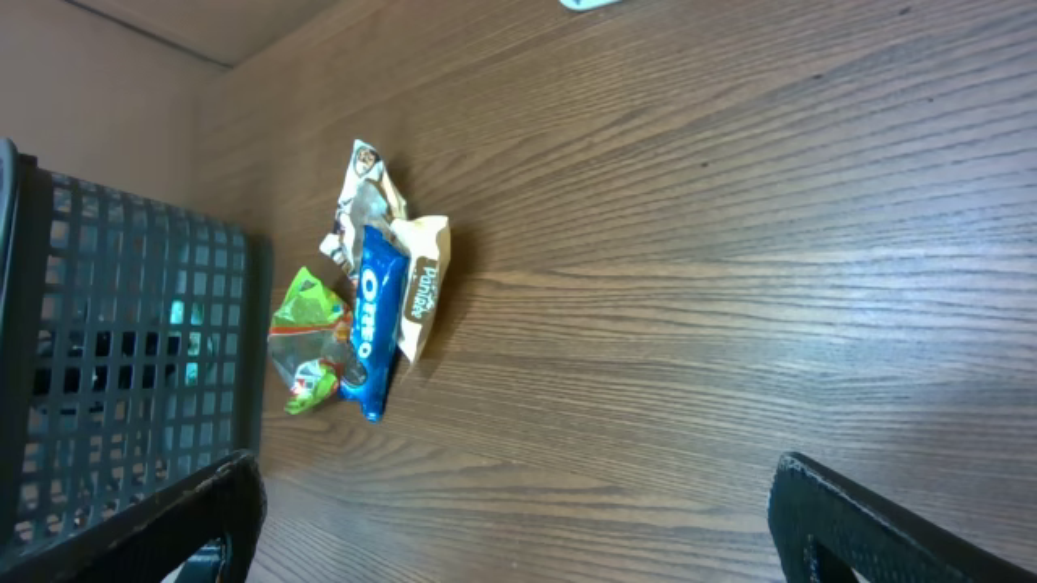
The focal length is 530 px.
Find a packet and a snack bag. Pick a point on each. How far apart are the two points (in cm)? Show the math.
Packet: at (383, 266), depth ≈ 47.2 cm
Snack bag: at (373, 203), depth ≈ 53.4 cm
Difference in the image plane ≈ 7.2 cm
Depth difference = 53.4 - 47.2 = 6.2 cm
Distance = √(difference in the image plane² + depth difference²) = √(7.2² + 6.2²) = 9.5 cm
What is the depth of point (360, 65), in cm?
63.9
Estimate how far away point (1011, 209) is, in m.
0.27
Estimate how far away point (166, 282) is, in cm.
61.0
